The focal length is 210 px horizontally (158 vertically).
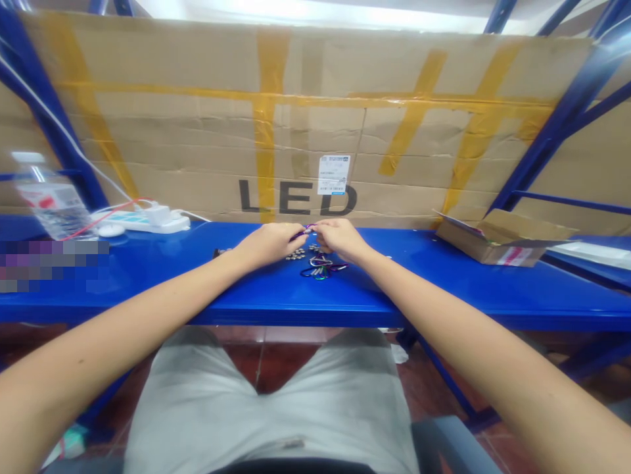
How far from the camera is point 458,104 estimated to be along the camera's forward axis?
0.48m

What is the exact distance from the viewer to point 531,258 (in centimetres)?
46.5

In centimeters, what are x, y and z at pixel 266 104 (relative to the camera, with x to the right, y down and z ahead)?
(-10.9, -38.4, 44.9)

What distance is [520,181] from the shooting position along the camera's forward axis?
586mm

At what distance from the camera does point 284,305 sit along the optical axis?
311 mm

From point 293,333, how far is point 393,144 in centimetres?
117.6

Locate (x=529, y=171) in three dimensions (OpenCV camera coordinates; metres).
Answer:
(0.543, -0.222, 0.570)

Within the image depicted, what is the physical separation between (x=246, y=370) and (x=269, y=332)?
0.774 ft

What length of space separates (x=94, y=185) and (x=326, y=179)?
61.2cm

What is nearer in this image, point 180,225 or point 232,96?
point 232,96

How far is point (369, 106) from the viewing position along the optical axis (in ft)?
1.53

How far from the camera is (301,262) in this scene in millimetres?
402

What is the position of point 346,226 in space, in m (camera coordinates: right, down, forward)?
(0.050, -0.023, 0.343)

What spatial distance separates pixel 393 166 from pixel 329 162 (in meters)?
0.17

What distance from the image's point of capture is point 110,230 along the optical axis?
0.45 m

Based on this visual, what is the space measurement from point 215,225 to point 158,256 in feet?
0.59

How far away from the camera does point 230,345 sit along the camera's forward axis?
0.98 m

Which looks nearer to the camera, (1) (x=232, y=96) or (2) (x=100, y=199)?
(1) (x=232, y=96)

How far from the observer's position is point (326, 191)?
0.58 metres

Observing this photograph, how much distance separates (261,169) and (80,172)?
0.45m
